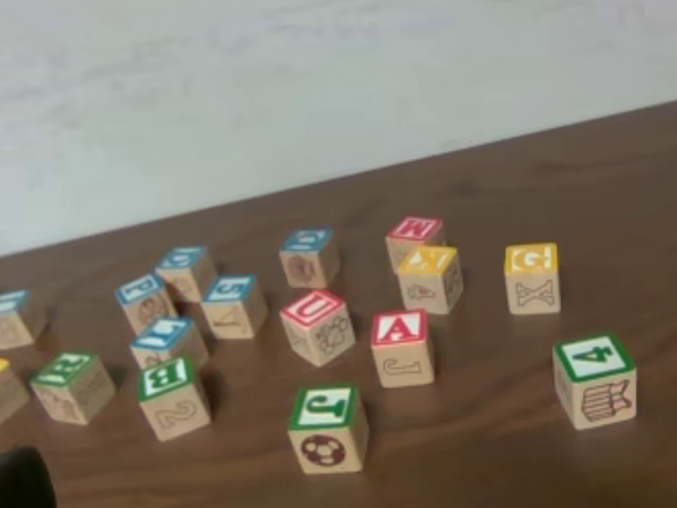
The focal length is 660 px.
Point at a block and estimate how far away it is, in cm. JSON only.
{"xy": [594, 364], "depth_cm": 30.5}
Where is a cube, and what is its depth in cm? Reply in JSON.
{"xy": [172, 398], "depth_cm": 35.4}
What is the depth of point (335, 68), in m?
0.582
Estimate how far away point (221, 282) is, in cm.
43.9
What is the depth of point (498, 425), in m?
0.325
